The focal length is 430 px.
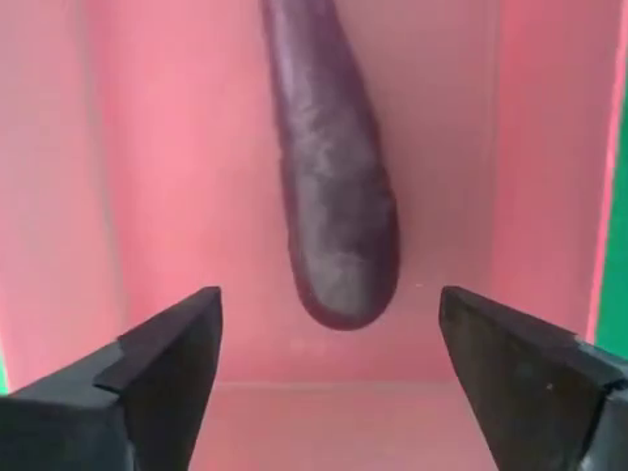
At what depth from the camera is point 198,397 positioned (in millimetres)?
86

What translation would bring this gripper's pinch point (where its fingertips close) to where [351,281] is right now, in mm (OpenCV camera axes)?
(9, -3, 52)

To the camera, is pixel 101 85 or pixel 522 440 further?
pixel 101 85

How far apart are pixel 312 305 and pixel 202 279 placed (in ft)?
0.195

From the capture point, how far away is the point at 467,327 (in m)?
0.094

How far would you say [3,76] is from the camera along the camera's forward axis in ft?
0.431

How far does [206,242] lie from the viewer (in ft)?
0.632

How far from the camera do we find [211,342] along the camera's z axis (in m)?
0.094

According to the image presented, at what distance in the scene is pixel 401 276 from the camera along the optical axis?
19.2 centimetres

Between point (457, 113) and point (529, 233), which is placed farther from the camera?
point (457, 113)

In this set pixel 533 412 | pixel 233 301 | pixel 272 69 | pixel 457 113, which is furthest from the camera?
pixel 233 301

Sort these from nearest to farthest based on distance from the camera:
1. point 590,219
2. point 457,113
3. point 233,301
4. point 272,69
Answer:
1. point 590,219
2. point 272,69
3. point 457,113
4. point 233,301

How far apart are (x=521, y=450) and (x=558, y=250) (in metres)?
0.082

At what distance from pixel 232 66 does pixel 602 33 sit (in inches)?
5.01

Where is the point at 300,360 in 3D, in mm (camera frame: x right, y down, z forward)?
(-7, 60, 203)

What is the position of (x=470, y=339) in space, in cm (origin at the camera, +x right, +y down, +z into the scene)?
(3.4, 2.3, 9.3)

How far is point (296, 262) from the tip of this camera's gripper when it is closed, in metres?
0.059

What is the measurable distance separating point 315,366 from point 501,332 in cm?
13.4

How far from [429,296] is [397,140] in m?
0.071

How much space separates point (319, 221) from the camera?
0.518 ft

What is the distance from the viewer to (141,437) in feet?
0.205

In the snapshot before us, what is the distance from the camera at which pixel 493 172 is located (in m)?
0.179

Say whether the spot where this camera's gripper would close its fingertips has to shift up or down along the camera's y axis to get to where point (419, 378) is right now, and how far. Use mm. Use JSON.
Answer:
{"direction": "down", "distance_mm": 47}

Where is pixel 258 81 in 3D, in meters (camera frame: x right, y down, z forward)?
(-0.023, -0.064, 0.177)

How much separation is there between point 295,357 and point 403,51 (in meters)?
0.143

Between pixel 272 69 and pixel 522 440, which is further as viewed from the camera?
pixel 272 69

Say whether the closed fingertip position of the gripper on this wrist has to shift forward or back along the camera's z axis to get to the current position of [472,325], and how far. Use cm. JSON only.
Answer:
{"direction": "back", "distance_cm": 1.8}
